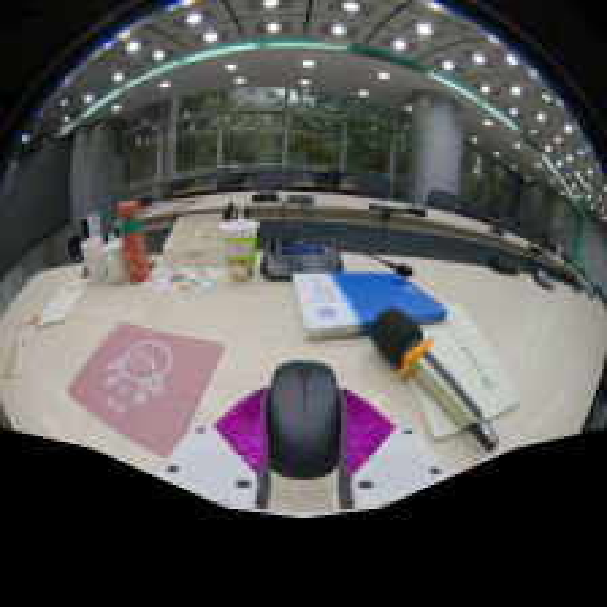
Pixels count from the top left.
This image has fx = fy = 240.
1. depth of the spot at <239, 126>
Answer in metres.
3.808
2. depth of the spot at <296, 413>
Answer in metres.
0.127
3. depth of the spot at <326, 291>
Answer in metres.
0.481
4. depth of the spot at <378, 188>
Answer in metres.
2.873
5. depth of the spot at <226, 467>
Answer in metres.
0.071
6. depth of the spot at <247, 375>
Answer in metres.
0.318
